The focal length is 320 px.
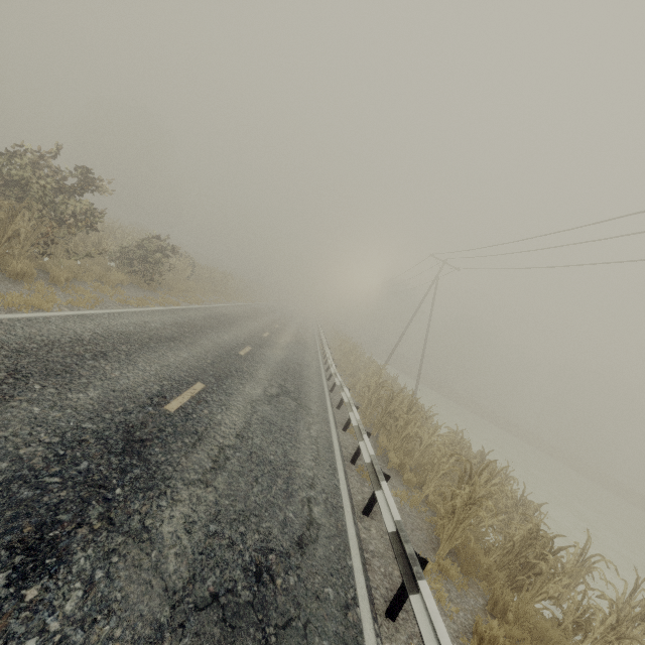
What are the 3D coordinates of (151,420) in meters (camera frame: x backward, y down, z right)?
(-5.07, 1.55, -2.69)

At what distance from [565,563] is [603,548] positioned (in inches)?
483

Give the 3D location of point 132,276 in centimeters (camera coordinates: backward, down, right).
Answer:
(-1482, -211, -873)

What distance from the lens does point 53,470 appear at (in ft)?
11.1

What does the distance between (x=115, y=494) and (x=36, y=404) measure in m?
1.79

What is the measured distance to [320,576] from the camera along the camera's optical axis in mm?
3984

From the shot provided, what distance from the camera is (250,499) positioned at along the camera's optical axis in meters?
4.58

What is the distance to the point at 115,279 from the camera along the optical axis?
12.4 metres

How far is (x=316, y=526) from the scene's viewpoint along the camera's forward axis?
15.9ft

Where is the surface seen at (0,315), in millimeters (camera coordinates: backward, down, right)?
(-5996, -122, -5987)

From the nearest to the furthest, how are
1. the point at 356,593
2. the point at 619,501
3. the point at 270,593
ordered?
the point at 270,593, the point at 356,593, the point at 619,501

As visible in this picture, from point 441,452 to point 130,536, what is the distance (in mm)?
7899

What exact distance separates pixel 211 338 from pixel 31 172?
6.87 metres

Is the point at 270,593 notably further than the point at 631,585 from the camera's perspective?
No

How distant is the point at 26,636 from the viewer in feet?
7.03

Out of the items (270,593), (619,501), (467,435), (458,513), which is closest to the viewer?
(270,593)

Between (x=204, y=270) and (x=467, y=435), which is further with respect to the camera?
(x=467, y=435)

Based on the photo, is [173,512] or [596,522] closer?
[173,512]

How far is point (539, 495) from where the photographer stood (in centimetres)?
1984

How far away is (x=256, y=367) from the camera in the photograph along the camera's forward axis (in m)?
10.9

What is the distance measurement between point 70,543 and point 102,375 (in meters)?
3.40

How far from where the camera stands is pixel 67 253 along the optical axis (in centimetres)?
1170

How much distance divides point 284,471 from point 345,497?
4.42 ft
